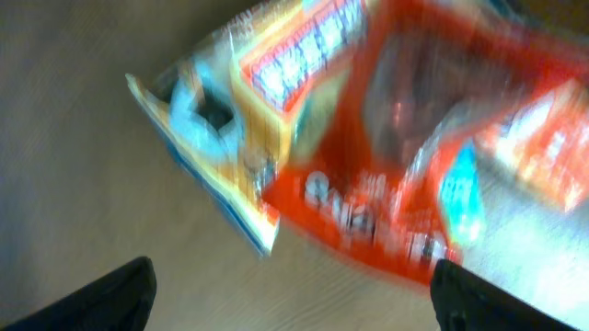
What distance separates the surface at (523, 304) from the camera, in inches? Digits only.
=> 2.6
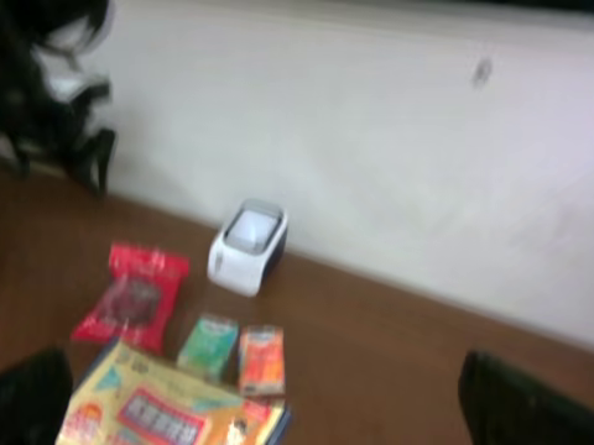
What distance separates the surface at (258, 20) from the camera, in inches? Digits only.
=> 21.7
